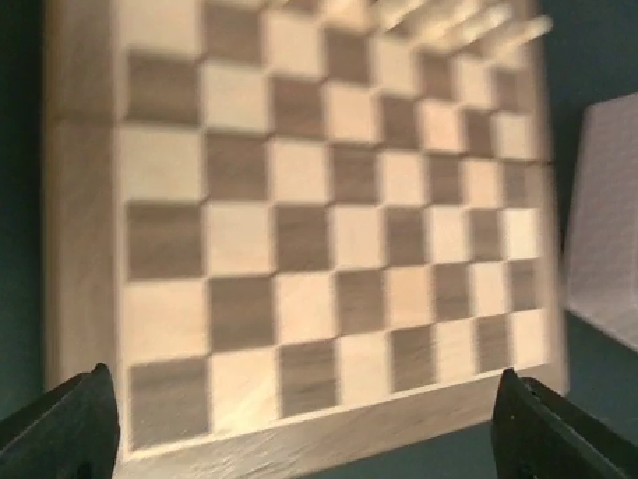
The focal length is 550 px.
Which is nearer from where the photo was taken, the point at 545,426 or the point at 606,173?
the point at 545,426

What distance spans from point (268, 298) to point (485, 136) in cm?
17.0

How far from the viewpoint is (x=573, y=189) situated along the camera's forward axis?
1.359 feet

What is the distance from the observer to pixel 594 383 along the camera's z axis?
0.409m

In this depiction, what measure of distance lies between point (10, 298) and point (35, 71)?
8.7 cm

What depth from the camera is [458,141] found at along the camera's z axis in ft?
1.001

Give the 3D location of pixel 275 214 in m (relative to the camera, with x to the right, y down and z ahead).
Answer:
(-0.019, -0.011, 0.234)

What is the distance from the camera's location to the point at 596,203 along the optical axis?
401mm

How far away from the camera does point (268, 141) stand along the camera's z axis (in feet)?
0.770

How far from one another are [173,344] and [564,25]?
393 mm

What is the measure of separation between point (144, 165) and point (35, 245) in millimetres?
51

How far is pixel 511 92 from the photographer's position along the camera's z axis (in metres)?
0.337

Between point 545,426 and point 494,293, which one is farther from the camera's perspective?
point 494,293

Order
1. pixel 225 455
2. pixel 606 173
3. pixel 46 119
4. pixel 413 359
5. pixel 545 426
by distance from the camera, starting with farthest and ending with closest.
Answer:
pixel 606 173 > pixel 413 359 > pixel 225 455 > pixel 46 119 > pixel 545 426

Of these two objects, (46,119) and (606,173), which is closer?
(46,119)

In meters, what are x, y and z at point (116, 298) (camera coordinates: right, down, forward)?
(-0.072, 0.021, 0.194)

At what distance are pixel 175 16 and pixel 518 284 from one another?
239 mm

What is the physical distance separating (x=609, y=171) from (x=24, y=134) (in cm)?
38.1

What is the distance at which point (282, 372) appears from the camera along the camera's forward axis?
0.232 meters

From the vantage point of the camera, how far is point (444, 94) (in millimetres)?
302

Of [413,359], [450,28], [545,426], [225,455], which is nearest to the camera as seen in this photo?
[545,426]

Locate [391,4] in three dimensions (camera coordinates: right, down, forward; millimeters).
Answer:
(38, -123, 282)

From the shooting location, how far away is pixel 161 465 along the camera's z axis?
20.0cm
